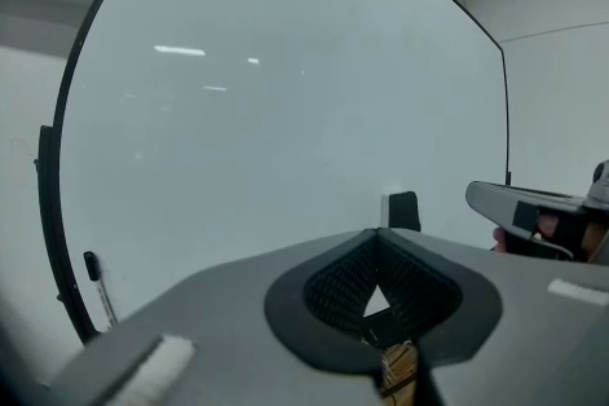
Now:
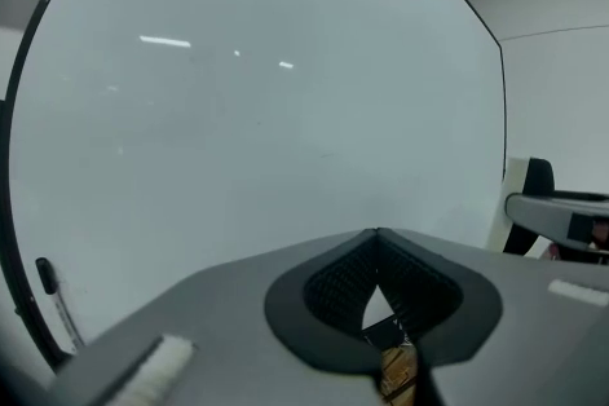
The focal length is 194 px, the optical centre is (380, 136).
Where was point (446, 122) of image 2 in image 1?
[438, 123]
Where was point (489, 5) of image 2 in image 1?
[492, 6]
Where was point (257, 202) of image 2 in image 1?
[267, 189]
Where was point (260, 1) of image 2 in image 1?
[268, 25]
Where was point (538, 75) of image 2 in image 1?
[541, 76]
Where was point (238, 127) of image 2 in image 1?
[253, 129]
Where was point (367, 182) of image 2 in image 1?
[360, 176]
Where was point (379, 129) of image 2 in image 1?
[371, 131]
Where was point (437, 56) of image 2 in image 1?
[429, 62]
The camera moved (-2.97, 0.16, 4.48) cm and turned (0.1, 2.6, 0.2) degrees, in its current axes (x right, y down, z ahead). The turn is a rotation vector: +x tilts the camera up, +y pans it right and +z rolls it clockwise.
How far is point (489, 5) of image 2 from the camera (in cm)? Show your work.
Match in image 1: (492, 6)
Lens distortion: too large to triangulate
Depth: about 139.1 cm
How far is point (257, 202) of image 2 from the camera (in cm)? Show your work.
Match in image 1: (267, 189)
Lens distortion: too large to triangulate
Depth: about 18.2 cm
